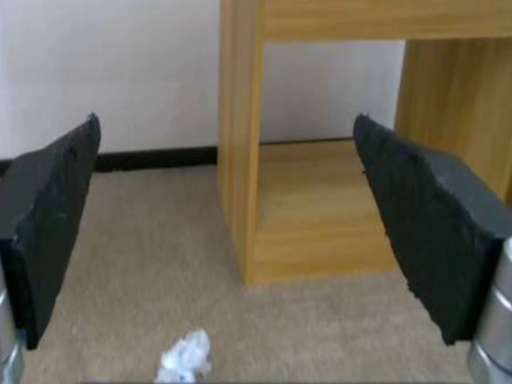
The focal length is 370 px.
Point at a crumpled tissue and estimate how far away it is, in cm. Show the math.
Pixel: (184, 355)
Edge pixels: (161, 357), (209, 357)
Size in pixels = 209 − 161 = 48 px
True size ≈ 7.4 cm
Distance = focal length × true size / size in pixels = 370 × 7.4 / 48 = 57.0 cm
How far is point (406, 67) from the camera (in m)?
1.05
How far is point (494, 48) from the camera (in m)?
0.78
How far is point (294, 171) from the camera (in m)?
0.96
